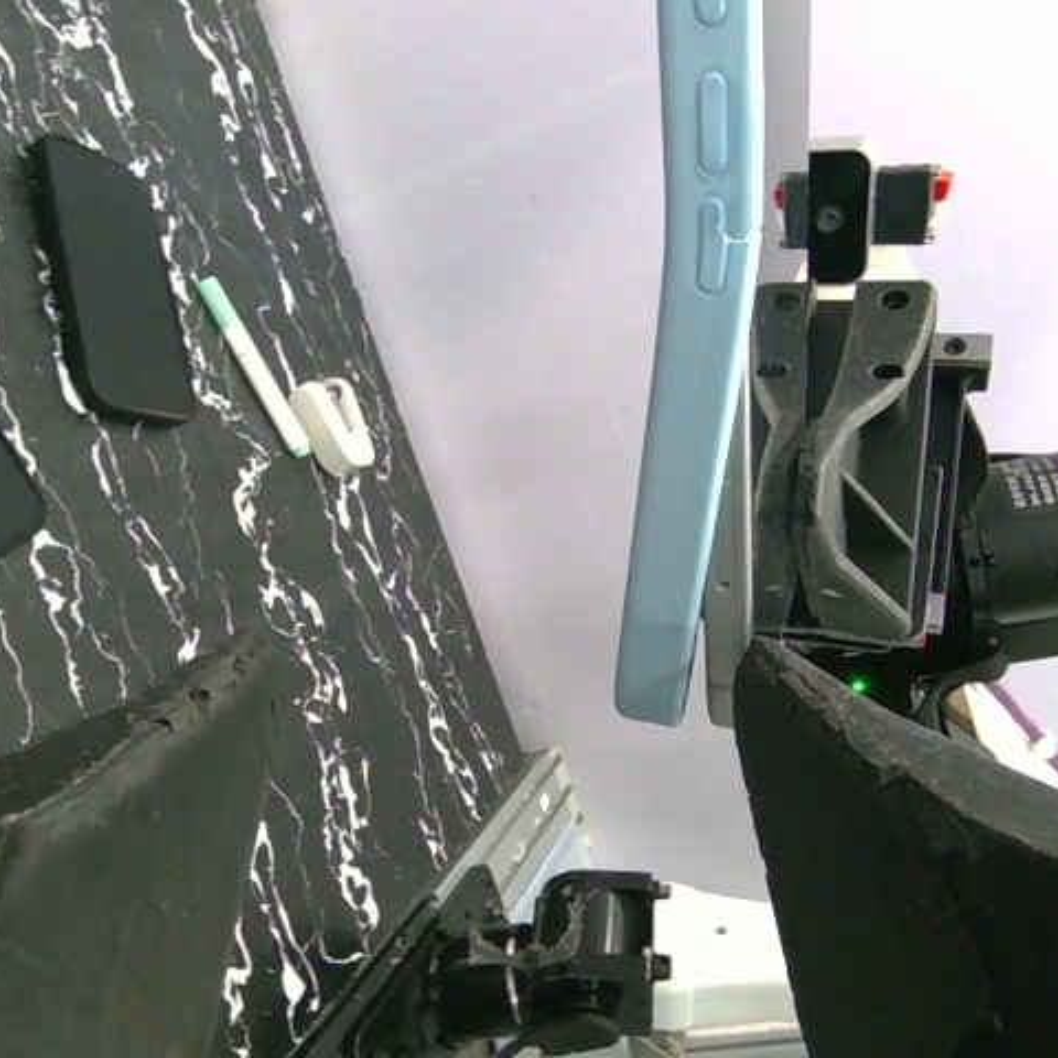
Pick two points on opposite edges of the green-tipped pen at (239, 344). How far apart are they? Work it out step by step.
Real size ≈ 12.4 cm
Endpoints: (202, 279), (304, 457)
Size in pixels = √((304 − 202)² + (457 − 279)²) = 205 px
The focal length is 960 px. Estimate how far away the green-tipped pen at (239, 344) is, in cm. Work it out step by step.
Distance = focal length × real size ÷ size in pixels = 960 × 12.4 ÷ 205 = 58.1 cm
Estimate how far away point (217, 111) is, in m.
0.658
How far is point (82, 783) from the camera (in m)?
0.086
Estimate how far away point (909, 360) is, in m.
0.243
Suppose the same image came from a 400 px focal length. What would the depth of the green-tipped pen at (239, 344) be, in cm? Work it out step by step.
Distance = focal length × real size ÷ size in pixels = 400 × 12.4 ÷ 205 = 24.2 cm
